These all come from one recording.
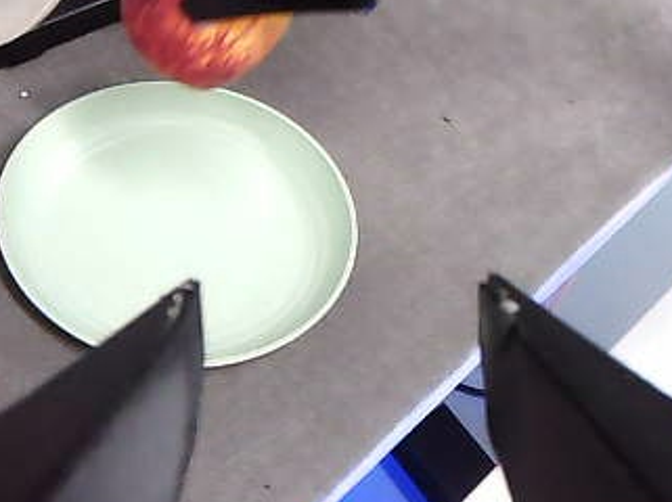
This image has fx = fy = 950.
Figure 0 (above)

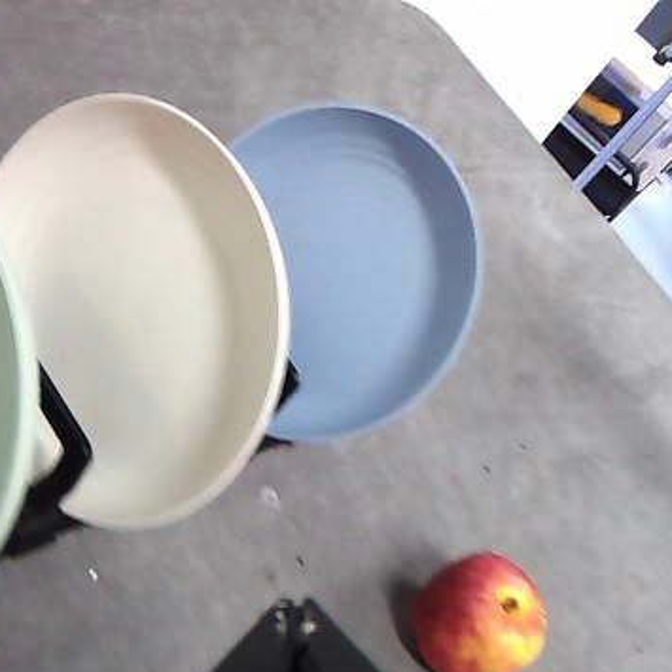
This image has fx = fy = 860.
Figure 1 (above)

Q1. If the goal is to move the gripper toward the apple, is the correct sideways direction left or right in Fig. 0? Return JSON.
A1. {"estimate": "left"}

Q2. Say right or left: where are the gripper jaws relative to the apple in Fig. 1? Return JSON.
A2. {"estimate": "left"}

